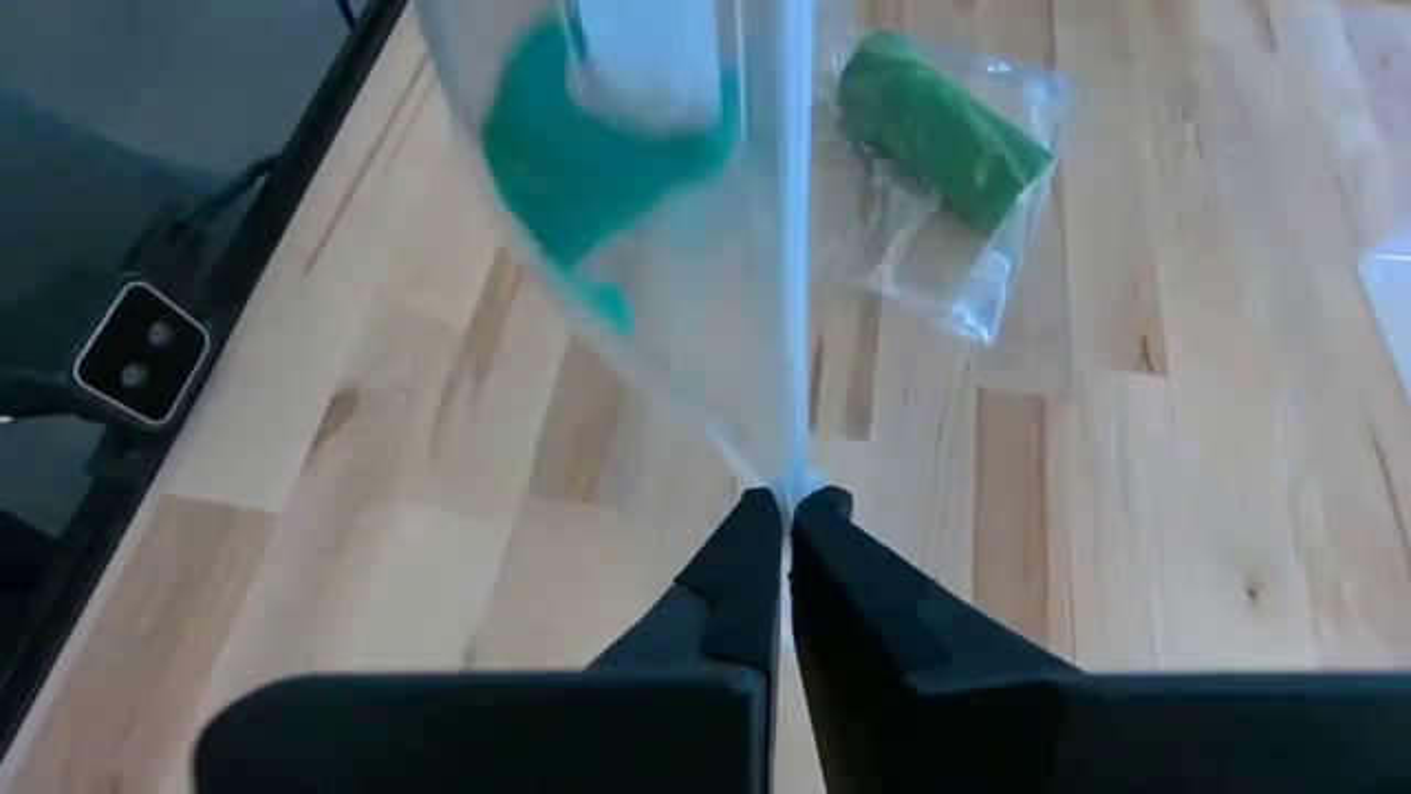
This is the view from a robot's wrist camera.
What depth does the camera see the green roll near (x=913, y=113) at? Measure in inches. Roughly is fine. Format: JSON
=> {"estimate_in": 13}
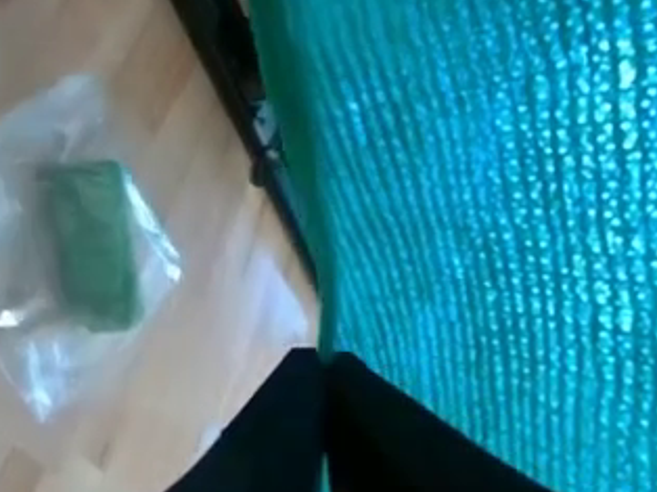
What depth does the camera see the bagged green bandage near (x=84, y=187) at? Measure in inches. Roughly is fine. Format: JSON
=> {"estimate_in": 15}
